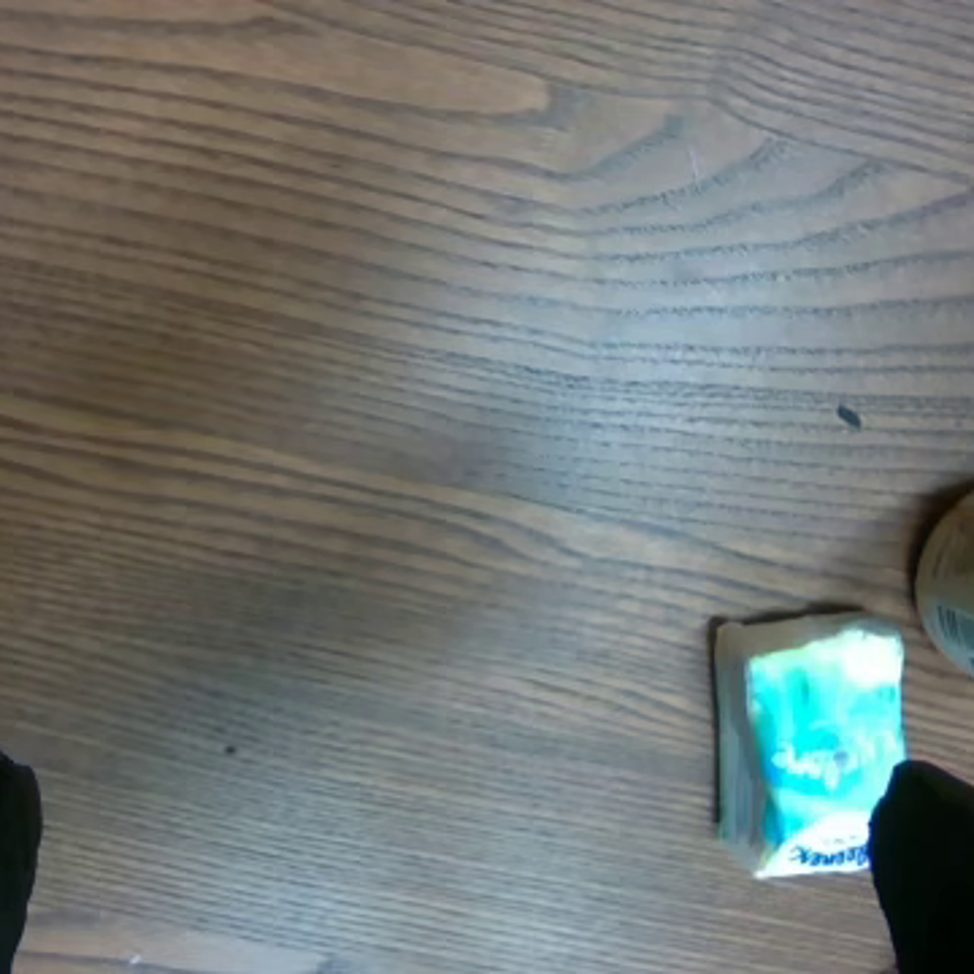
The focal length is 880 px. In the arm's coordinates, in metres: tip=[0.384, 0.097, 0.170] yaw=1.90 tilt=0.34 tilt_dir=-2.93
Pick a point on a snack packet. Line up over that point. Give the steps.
Snack packet: at (810, 672)
Spot straight below the gripper: (422, 532)
Offset right in the image ~ 0.110 m
Offset up in the image ~ -0.036 m
Image right, in the arm's axes = (cos(yaw), sin(yaw)) = (cos(1.90), sin(1.90)) = (-0.323, 0.946)
Image up, in the arm's axes = (-sin(yaw), cos(yaw)) = (-0.946, -0.323)
Move = offset right * image right + offset up * image up = 0.110 * (-0.323, 0.946) + (-0.036) * (-0.946, -0.323) = (-0.001, 0.116) m
New position = tip + move = (0.384, 0.097) + (-0.001, 0.116) = (0.383, 0.213) m
Length of the move = sqrt((-0.001)**2 + 0.116**2) = 0.116 m
Already lined up (within 0.02 m)? 0.116 >= 0.02, so no
